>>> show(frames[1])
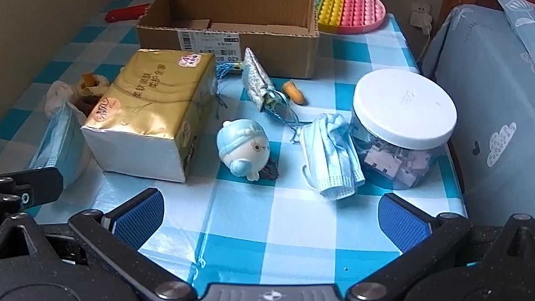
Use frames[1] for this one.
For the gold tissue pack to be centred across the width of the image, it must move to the right.
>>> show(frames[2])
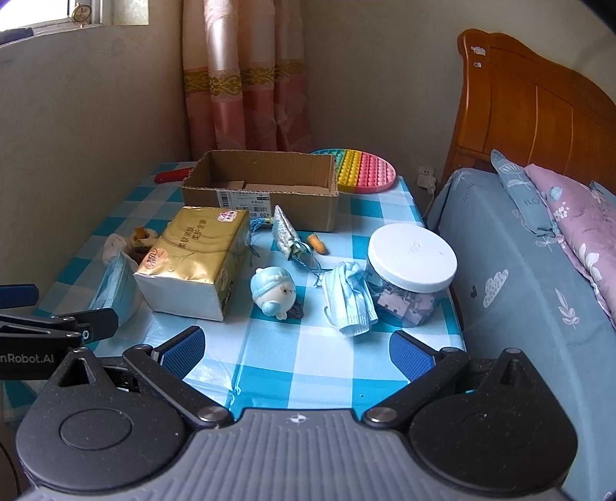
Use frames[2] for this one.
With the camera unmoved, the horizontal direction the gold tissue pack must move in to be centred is right.
